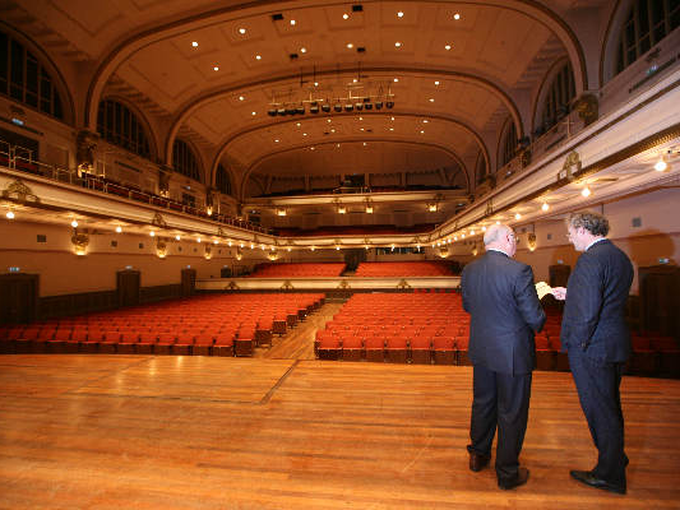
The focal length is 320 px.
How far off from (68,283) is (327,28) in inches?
531

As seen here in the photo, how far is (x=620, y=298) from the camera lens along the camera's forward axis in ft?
5.66

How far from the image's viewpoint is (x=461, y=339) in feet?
20.9

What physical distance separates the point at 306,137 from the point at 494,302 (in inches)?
885

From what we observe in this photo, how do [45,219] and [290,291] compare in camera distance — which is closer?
[45,219]

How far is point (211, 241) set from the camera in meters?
16.8

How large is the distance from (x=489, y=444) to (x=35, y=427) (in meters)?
3.28

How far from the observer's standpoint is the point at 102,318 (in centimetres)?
994

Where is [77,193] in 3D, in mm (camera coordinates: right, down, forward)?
(-7141, -1680, 8570)

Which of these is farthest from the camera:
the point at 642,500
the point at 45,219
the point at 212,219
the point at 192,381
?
the point at 212,219

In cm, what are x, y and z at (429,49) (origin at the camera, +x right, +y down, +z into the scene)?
(364, -841, 1299)

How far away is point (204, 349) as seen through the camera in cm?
704

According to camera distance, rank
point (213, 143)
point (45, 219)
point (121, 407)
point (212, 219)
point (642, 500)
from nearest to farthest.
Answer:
point (642, 500) < point (121, 407) < point (45, 219) < point (212, 219) < point (213, 143)

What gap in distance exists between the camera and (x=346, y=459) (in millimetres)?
2018

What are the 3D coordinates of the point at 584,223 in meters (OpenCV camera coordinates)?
(1.44, -0.18, 1.87)

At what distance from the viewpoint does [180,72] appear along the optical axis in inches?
542

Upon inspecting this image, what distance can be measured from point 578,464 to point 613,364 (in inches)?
28.4

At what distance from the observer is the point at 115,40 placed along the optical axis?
11547 mm

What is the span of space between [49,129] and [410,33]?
45.7 feet

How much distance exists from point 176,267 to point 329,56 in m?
12.9

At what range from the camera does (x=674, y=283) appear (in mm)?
7391

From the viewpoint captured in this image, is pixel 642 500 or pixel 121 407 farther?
pixel 121 407

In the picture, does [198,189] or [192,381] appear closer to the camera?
[192,381]
